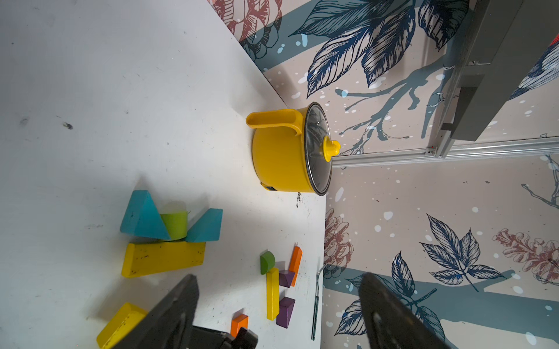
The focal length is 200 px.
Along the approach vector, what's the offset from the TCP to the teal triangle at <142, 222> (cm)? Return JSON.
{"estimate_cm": 8.7}

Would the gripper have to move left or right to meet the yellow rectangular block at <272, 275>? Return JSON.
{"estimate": "left"}

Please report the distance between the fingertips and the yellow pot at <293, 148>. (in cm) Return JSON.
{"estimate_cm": 25.8}

